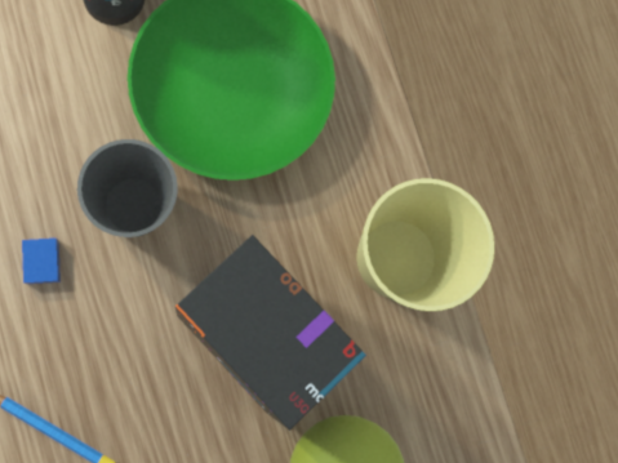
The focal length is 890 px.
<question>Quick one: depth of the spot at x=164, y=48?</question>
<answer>68.8 centimetres</answer>
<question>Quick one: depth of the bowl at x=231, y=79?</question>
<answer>70.2 centimetres</answer>
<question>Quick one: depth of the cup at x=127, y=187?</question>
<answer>67.9 centimetres</answer>
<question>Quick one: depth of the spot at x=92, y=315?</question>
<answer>66.7 centimetres</answer>
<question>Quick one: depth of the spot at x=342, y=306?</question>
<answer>69.4 centimetres</answer>
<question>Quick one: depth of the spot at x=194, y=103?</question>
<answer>69.5 centimetres</answer>
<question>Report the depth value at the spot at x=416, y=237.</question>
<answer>70.5 centimetres</answer>
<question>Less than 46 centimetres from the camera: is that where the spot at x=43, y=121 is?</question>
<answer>No</answer>
